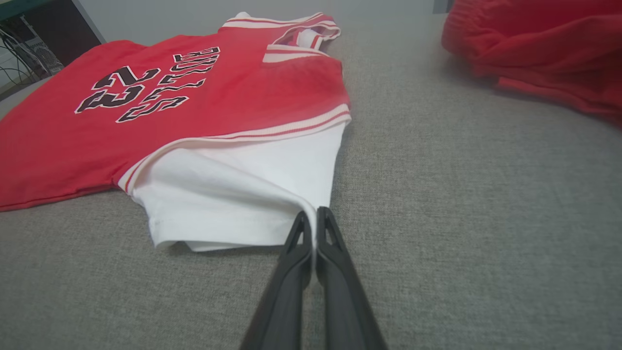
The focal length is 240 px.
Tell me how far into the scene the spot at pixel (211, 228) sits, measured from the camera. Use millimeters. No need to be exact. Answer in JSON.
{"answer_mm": 128}

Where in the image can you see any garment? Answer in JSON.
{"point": [59, 146]}

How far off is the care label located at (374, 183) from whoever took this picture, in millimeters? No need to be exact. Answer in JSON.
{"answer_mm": null}

